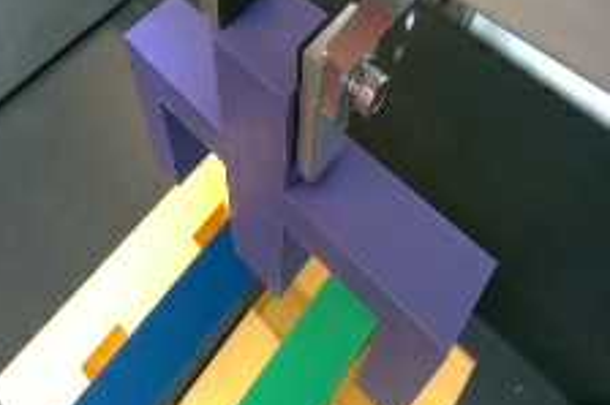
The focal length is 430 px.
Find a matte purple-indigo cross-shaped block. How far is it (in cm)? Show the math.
Position in the image: (230, 93)
Endpoints: (168, 1), (453, 338)
Apparent size = √((453 - 168)² + (338 - 1)²) = 441 px
True size ≈ 16.0 cm
Depth = focal length × true size / apparent size = 430 × 16.0 / 441 = 15.6 cm
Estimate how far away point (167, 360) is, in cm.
26.0
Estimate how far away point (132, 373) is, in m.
0.26
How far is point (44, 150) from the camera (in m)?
0.43
